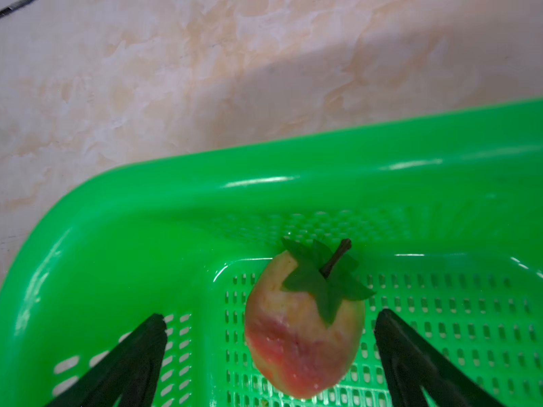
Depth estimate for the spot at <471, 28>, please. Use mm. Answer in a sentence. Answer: The distance from the camera to the spot at <471, 28> comes out to 134 mm.
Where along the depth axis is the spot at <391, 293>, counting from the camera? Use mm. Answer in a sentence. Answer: From the lens, the spot at <391, 293> is about 132 mm away.
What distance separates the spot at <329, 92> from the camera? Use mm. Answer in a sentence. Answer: As far as I can tell, the spot at <329, 92> is 154 mm from the camera.
